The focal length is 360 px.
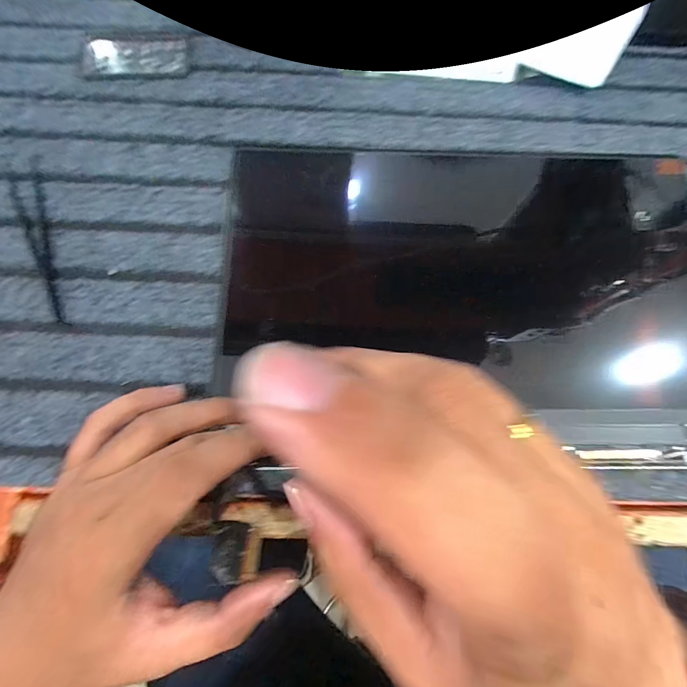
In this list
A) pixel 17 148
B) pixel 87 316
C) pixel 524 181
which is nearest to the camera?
pixel 87 316

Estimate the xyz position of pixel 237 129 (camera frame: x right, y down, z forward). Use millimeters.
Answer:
(-77, -155, 262)

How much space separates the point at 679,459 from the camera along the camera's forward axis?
0.667ft

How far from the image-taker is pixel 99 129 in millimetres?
256

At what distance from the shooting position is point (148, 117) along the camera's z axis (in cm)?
26.3

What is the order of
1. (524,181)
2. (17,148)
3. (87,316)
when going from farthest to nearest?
1. (524,181)
2. (17,148)
3. (87,316)

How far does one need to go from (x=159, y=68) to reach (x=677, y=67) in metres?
0.411

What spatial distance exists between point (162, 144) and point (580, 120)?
31.0 centimetres

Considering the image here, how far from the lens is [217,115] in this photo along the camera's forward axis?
0.266 m

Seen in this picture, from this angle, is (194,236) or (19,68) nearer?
(194,236)

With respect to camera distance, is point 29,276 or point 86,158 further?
point 86,158

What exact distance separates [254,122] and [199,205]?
79 millimetres

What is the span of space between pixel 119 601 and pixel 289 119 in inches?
11.63

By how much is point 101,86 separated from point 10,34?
9.7 centimetres

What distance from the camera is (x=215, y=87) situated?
0.273 meters

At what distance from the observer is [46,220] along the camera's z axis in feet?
0.772

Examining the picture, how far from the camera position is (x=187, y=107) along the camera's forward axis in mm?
269

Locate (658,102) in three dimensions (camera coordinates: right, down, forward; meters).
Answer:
(0.245, -0.187, 0.281)

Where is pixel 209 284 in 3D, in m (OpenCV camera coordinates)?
(-0.085, -0.037, 0.229)

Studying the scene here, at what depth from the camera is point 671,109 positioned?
28.0 cm

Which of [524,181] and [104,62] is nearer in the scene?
[104,62]

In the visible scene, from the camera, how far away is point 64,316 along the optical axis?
0.719 ft

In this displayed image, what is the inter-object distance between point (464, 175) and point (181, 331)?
25.26 inches
